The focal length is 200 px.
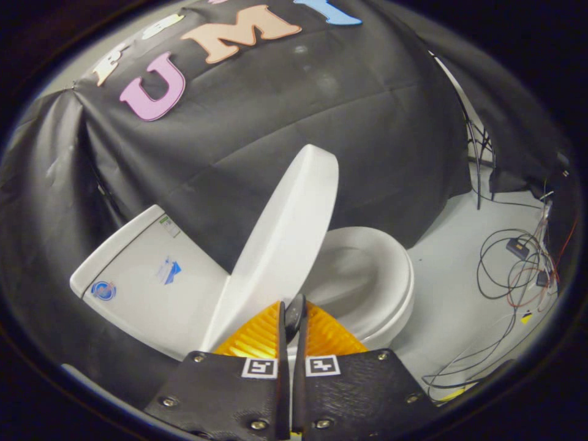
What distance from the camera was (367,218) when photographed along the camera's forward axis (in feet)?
2.320

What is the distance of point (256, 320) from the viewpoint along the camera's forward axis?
0.106 metres

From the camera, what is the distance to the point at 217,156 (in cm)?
63.2

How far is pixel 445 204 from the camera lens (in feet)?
2.386

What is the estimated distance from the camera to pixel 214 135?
593 mm

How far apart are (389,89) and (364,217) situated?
53.7 cm

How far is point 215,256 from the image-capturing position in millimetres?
856

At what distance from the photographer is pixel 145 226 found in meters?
0.385

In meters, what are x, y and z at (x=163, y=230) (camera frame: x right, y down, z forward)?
(-0.336, 0.026, 0.439)

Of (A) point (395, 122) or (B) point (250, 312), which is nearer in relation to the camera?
(B) point (250, 312)

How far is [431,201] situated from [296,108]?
0.626 m

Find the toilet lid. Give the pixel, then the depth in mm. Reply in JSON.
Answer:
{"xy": [286, 239], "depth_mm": 132}

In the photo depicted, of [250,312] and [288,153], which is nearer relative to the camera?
[250,312]

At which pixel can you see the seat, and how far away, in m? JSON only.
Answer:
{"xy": [378, 288], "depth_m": 0.286}

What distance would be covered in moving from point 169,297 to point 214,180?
49.2 centimetres

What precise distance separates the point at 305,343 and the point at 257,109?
674mm

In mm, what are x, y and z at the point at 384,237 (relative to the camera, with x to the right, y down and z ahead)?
(166, 35, 340)

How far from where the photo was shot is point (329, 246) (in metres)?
0.413

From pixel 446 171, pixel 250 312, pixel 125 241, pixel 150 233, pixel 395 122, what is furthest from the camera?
pixel 446 171
